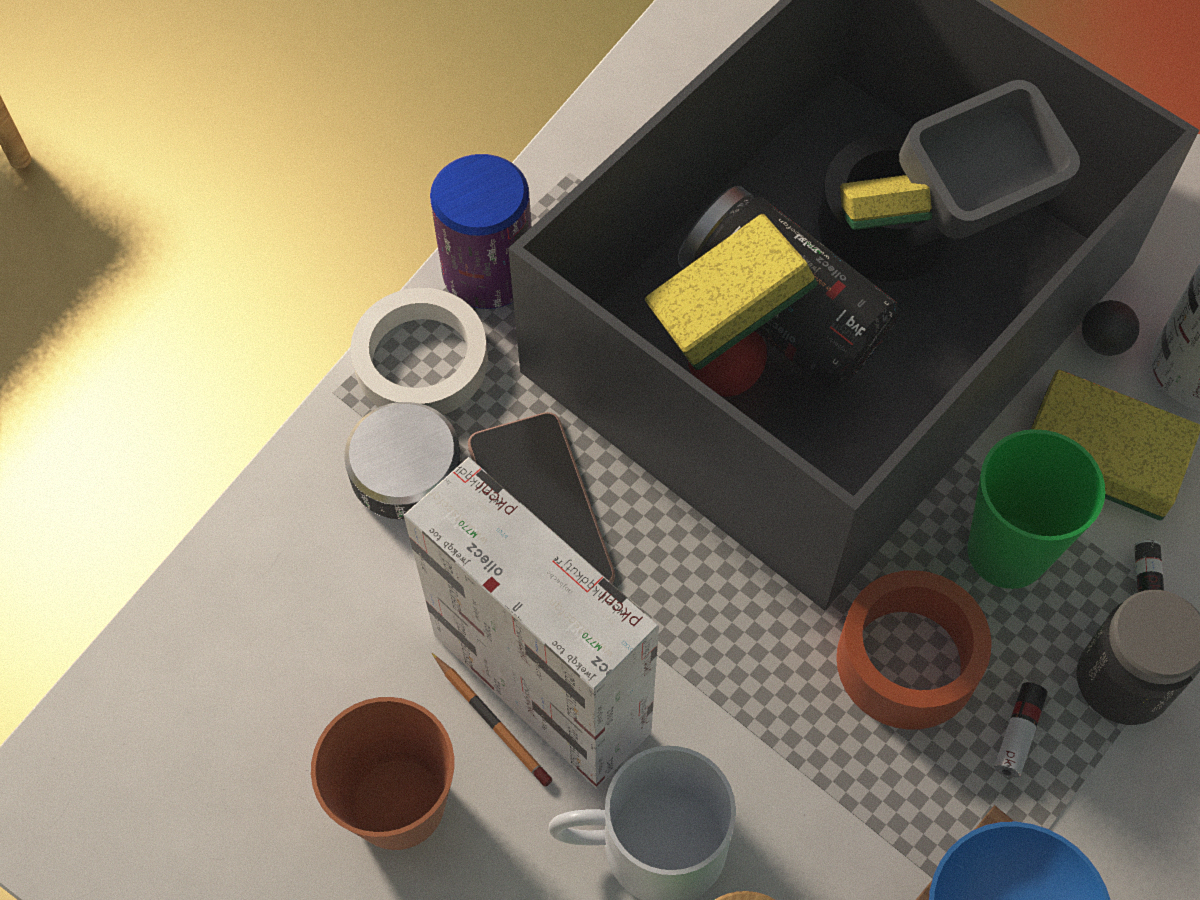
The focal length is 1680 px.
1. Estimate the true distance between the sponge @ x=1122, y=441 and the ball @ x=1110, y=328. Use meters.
0.09 m
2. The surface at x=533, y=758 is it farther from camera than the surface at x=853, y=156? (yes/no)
No
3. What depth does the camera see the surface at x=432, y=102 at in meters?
2.21 m
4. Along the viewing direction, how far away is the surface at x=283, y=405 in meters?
2.00 m
